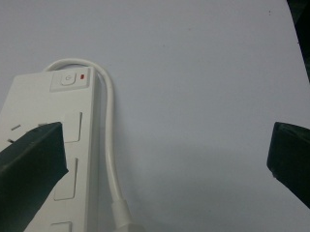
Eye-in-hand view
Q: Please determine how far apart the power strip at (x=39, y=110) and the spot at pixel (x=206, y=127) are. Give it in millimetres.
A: 155 millimetres
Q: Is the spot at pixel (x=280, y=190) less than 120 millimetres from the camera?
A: nope
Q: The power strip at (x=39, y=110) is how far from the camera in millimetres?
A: 186 millimetres
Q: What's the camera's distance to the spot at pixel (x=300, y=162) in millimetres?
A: 76 millimetres
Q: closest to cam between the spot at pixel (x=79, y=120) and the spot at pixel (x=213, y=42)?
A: the spot at pixel (x=79, y=120)
